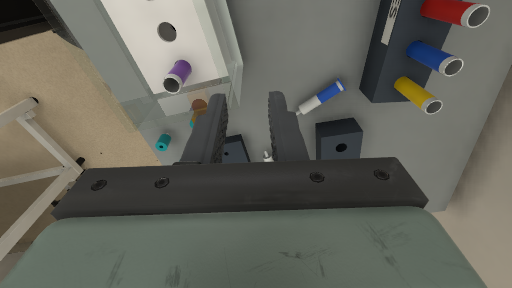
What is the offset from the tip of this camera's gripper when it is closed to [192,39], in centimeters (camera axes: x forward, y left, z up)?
(5.4, 5.5, 7.2)

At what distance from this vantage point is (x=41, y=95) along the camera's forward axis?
3.856 feet

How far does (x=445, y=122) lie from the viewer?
0.361m

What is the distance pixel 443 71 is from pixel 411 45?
5.8 cm

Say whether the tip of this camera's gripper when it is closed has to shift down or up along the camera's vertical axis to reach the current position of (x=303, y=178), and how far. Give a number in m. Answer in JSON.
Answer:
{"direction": "down", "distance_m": 0.039}

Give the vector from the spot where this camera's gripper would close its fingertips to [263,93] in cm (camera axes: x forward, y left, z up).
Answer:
(16.4, -1.7, 4.5)

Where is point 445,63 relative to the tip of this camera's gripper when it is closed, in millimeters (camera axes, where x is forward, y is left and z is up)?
(38, -175, 44)

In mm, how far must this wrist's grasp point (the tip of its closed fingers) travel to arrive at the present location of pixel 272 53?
161

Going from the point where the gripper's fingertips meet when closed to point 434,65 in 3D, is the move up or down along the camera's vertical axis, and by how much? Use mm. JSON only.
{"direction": "up", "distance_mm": 46}

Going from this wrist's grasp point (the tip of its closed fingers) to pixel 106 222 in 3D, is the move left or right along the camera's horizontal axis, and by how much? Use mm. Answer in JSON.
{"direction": "left", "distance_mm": 35}

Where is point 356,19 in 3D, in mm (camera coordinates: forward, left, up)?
(269, -121, 150)

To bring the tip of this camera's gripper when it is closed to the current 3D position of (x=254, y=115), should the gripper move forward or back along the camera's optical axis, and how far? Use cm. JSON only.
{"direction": "forward", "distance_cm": 18.7}

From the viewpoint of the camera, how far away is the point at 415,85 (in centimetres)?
24.8

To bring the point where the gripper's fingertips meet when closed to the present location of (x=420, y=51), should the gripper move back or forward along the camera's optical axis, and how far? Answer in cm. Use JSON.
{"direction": "forward", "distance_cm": 6.8}

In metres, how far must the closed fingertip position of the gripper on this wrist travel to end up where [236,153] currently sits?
0.213

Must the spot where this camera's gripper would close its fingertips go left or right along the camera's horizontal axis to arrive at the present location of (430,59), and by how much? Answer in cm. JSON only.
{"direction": "right", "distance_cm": 17.4}

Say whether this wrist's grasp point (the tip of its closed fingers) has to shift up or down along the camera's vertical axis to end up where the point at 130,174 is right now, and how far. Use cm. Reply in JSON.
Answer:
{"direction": "down", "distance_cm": 3.9}

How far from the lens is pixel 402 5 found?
222 mm
